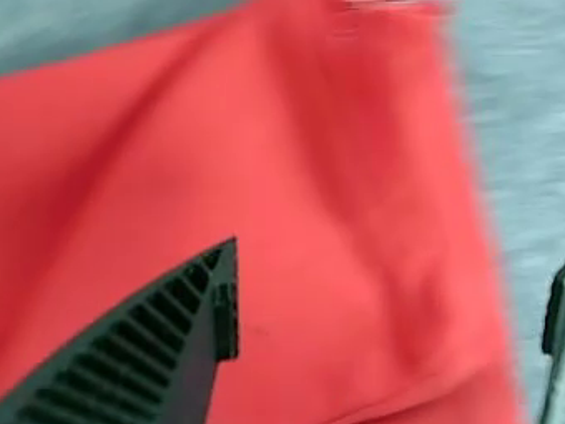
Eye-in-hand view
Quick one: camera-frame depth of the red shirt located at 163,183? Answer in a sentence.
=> The estimated depth of the red shirt located at 163,183 from the camera is 196 mm.
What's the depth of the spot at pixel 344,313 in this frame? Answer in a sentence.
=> The spot at pixel 344,313 appears at a camera distance of 203 mm.
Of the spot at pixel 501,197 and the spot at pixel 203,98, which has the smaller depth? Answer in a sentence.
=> The spot at pixel 501,197 and the spot at pixel 203,98 differ in depth, and the closer of them is the spot at pixel 203,98.
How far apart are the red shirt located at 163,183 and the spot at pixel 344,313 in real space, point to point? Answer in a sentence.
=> The Euclidean distance from the red shirt located at 163,183 to the spot at pixel 344,313 measures 59 mm.
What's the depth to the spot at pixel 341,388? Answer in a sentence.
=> Measured from the camera, the spot at pixel 341,388 is 202 mm away.
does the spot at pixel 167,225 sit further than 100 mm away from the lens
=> yes
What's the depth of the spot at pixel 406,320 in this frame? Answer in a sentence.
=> The z-distance from the camera to the spot at pixel 406,320 is 203 mm.
